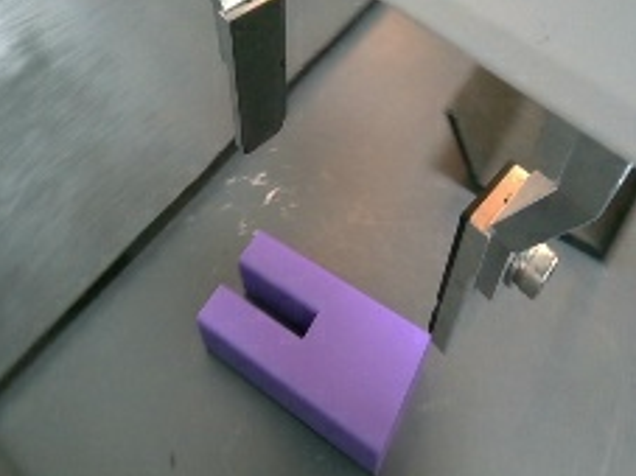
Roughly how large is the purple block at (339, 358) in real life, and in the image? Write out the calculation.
Real span ≈ 9.9 cm
Opposite edges: (246, 290), (402, 405)
Span in pixels = √((402 - 246)² + (405 - 290)²) = 194 px
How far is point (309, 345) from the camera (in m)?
0.203
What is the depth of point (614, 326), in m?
0.225
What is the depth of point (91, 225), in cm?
24.1
